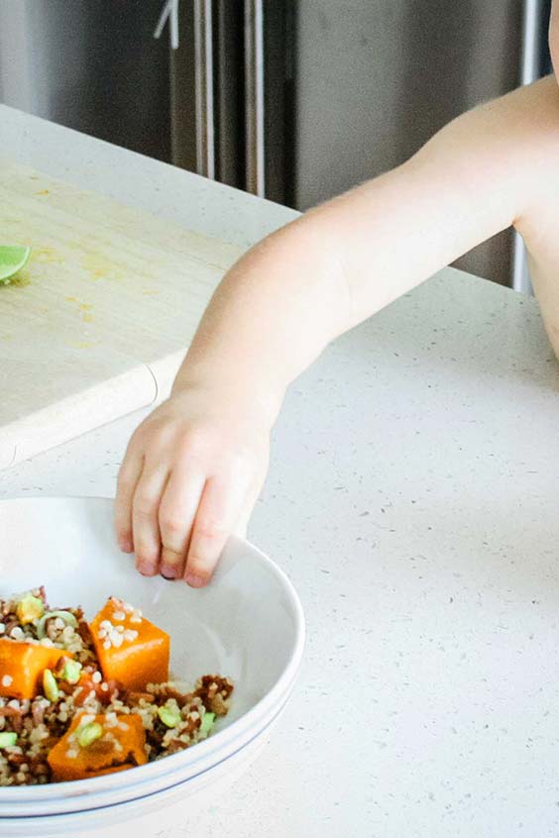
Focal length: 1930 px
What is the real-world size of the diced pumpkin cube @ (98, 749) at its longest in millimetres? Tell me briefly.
Around 37 millimeters, longest side.
